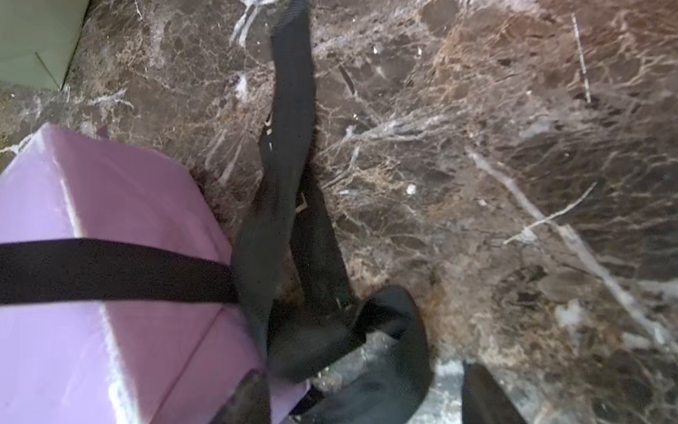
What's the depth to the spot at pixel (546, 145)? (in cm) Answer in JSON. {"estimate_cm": 13.3}
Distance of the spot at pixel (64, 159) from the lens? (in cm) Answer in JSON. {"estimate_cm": 15.7}
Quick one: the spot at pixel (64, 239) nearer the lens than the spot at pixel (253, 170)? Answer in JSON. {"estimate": true}
